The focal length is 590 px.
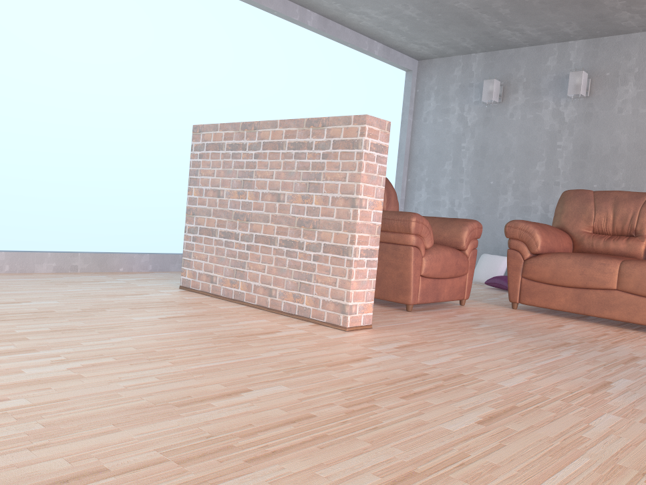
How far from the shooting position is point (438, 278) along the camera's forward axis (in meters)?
3.94

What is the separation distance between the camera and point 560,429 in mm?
1722

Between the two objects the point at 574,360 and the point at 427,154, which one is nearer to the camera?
the point at 574,360

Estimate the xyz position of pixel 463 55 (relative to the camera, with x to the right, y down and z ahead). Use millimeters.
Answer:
(1558, -2077, 6606)

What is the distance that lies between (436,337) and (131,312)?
4.97 feet

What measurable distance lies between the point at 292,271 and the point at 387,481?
6.42 ft

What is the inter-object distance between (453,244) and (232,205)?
1.62 meters

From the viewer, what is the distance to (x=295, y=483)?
1216 millimetres

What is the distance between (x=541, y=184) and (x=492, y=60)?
1471 mm

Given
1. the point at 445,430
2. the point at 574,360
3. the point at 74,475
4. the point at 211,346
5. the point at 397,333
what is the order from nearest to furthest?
the point at 74,475 → the point at 445,430 → the point at 211,346 → the point at 574,360 → the point at 397,333

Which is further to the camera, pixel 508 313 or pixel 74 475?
pixel 508 313

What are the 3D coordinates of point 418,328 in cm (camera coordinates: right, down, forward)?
(51, 46, 319)

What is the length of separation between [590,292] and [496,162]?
8.58 ft

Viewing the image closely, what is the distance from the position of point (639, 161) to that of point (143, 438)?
532 centimetres

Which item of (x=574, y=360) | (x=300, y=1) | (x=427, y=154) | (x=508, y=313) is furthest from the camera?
(x=427, y=154)

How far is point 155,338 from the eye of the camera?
2.38 meters

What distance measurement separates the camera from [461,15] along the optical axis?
17.6ft

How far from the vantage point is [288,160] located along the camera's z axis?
3203 millimetres

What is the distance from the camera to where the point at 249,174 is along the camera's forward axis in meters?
3.41

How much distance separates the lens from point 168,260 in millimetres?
4707

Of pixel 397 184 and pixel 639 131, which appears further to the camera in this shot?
pixel 397 184

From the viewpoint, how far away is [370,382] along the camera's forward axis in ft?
6.66

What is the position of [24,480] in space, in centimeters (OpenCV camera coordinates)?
(-57, 45, 112)
